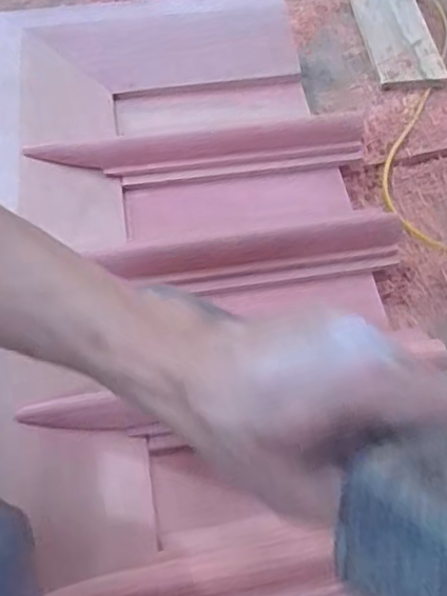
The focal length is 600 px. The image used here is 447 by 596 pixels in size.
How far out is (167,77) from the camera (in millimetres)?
715

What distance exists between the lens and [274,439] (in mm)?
240

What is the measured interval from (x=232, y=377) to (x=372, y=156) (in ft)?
1.998

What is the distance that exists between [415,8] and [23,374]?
840 millimetres

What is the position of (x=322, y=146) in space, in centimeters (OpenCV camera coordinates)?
(11.4, -17.7, 67.6)

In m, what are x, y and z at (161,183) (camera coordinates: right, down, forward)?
(-0.068, -0.130, 0.662)

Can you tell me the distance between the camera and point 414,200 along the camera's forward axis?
771mm

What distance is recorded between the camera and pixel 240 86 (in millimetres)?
729

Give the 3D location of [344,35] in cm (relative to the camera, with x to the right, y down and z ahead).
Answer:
(19.6, -42.8, 92.8)

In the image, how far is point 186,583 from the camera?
461 millimetres

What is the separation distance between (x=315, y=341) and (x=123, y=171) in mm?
461

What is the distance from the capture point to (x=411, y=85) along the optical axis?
86.8 cm

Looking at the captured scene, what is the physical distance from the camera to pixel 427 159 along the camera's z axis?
0.789 m

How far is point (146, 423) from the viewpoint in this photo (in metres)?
0.531

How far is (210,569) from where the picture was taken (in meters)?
0.466

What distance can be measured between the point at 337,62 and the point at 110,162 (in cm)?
45.0

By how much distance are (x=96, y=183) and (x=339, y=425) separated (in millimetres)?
488
